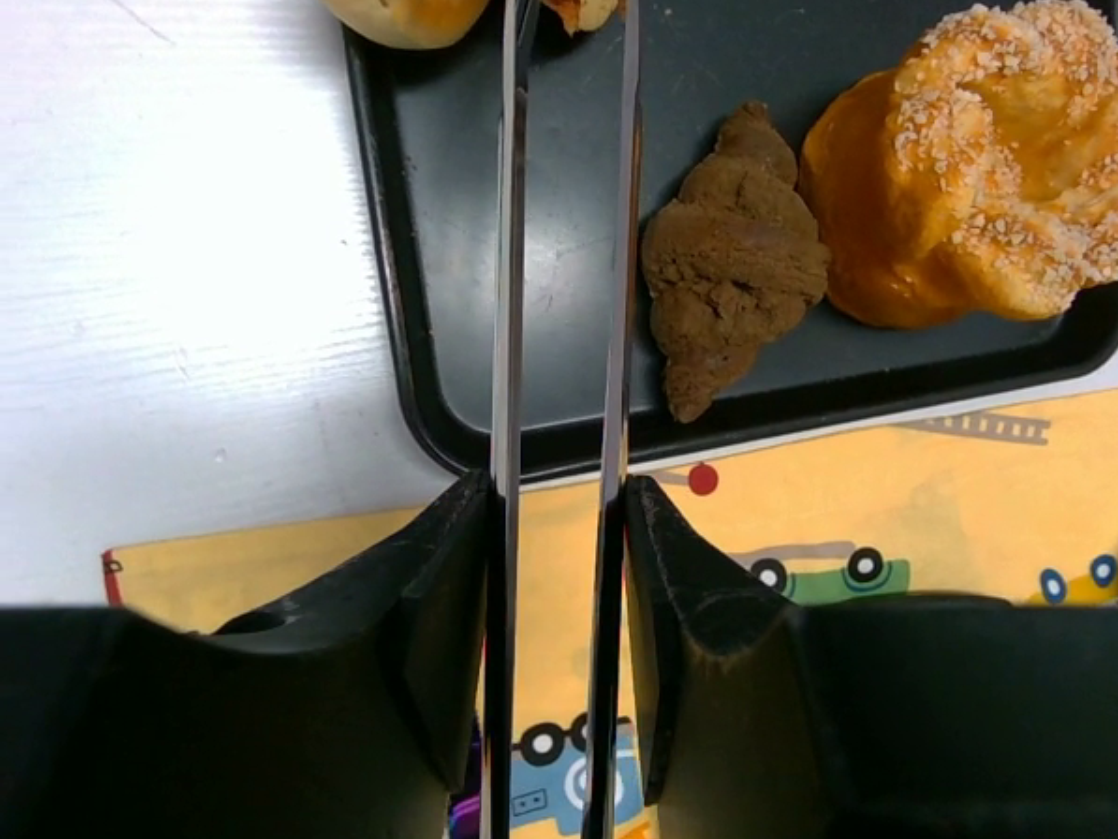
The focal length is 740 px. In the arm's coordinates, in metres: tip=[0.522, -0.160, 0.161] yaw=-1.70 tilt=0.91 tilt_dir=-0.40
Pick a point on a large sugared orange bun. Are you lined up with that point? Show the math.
Large sugared orange bun: pixel (993, 175)
Where the gripper would land if lowered straight down: (464, 447)
Error right in the image ≈ 0.178 m
Error up in the image ≈ 0.097 m
Image right, in the arm's axes = (cos(yaw), sin(yaw)) = (cos(-1.70), sin(-1.70)) = (-0.129, -0.992)
Image up, in the arm's axes = (-sin(yaw), cos(yaw)) = (0.992, -0.129)
Move = error right · image right + error up · image up = 0.178 · (-0.129, -0.992) + 0.097 · (0.992, -0.129) = (0.073, -0.189) m
New position = tip + move = (0.522, -0.160) + (0.073, -0.189) = (0.595, -0.349) m
Length of the move = √(0.073² + (-0.189)²) = 0.203 m
Lined up (within 0.02 m)? 0.203 ≥ 0.02, so no
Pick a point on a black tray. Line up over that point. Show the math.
Black tray: pixel (779, 27)
Where the gripper would land if lowered straight down: (464, 447)
Error right in the image ≈ 0.133 m
Error up in the image ≈ 0.174 m
Image right, in the arm's axes = (cos(yaw), sin(yaw)) = (cos(-1.70), sin(-1.70)) = (-0.129, -0.992)
Image up, in the arm's axes = (-sin(yaw), cos(yaw)) = (0.992, -0.129)
Move = error right · image right + error up · image up = 0.133 · (-0.129, -0.992) + 0.174 · (0.992, -0.129) = (0.155, -0.154) m
New position = tip + move = (0.522, -0.160) + (0.155, -0.154) = (0.677, -0.314) m
Length of the move = √(0.155² + (-0.154)²) = 0.218 m
Lined up before the move (within 0.02 m)? 0.218 ≥ 0.02, so no
